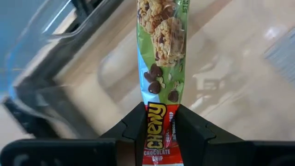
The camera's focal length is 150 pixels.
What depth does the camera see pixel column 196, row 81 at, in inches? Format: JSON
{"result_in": 7.2}
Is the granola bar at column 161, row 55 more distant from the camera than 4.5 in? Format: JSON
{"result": false}
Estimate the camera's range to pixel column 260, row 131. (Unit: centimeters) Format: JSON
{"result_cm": 17.4}
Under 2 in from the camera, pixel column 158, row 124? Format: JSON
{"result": false}
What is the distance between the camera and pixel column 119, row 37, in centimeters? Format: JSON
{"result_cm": 19.6}
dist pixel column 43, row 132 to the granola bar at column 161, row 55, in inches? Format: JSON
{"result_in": 8.8}
